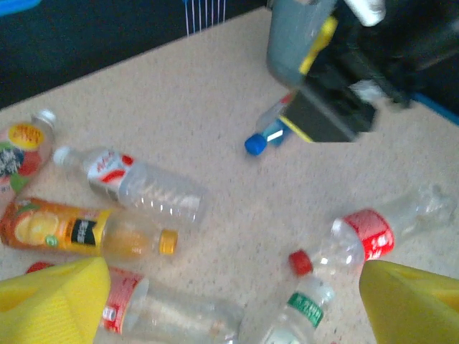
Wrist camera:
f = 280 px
Q1. Distance and direction, both horizontal and vertical, from the gripper's aim to the green-labelled bottle at (301, 312)? Reply in plain English.
A1. To center the green-labelled bottle at (301, 312) on the tool axis, the gripper moves 7.4 centimeters to the right and 19.8 centimeters down.

Q2. So is the orange bottle at (79, 232) left of the fingers, or right of them? Reply in plain English.
A2. Aligning the TCP with the orange bottle at (79, 232) requires a shift to the left.

Q3. In order to align with the red-capped bottle at (373, 232), should the arm translate left or right? Reply in plain English.
A3. In the photo, the red-capped bottle at (373, 232) is found to the right of the gripper.

Q4. Give the along-axis distance from the fingertip plane to the green-labelled bottle at (301, 312). Reply in plain English.
A4. Along where the gripper points, the separation between its tips and the green-labelled bottle at (301, 312) is 13.2 centimeters.

